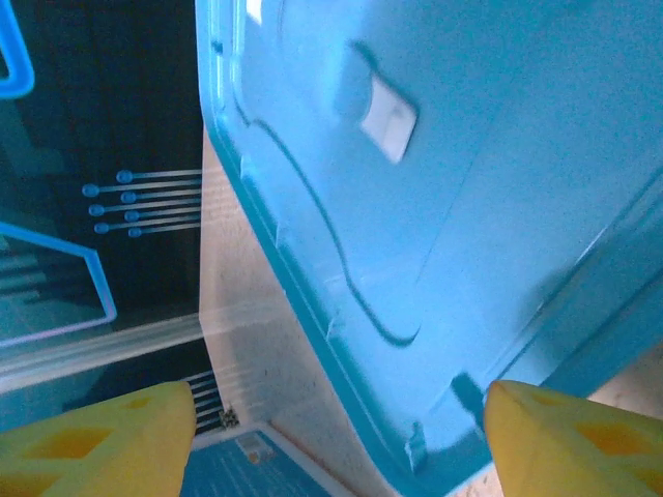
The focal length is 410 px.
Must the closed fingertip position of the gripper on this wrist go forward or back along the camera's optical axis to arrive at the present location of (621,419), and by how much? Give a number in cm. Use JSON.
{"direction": "back", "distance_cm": 2.3}

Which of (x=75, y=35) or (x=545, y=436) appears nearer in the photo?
(x=545, y=436)

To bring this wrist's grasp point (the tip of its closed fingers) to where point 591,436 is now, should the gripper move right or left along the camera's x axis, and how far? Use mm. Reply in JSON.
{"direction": "right", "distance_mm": 43}

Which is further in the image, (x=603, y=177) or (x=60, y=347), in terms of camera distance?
(x=60, y=347)

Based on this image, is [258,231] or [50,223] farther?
[50,223]

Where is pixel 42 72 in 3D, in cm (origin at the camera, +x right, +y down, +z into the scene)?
(-25.5, -15.8, 35.3)

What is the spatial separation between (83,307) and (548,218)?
741 mm

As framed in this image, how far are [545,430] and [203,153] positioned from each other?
0.468m

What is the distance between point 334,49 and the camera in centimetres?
17.0

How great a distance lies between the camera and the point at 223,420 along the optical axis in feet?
2.041

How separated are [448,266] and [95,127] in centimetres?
42.0

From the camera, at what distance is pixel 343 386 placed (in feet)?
0.705

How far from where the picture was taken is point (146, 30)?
35.6 centimetres

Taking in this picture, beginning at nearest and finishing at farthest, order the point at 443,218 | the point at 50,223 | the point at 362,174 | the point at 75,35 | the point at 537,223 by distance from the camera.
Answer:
1. the point at 537,223
2. the point at 443,218
3. the point at 362,174
4. the point at 75,35
5. the point at 50,223

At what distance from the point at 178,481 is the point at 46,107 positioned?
420mm

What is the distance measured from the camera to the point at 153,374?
781 millimetres

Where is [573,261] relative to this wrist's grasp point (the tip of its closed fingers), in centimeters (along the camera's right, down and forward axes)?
(5.6, -3.3, 0.3)

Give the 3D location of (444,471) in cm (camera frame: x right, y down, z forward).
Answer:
(4.4, 8.5, 15.7)

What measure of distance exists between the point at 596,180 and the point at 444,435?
11.0cm

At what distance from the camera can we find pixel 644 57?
76 mm

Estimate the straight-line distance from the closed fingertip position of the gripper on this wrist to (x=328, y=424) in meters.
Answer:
0.188

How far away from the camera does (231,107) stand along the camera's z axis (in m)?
0.305

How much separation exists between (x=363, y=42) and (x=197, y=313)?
2.568 feet

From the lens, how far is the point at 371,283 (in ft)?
0.594

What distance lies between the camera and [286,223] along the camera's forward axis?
25.7 centimetres

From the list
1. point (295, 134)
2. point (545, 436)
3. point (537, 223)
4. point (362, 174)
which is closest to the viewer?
point (545, 436)

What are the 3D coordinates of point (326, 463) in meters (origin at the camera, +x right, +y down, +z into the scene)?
(-0.004, 0.147, 0.282)
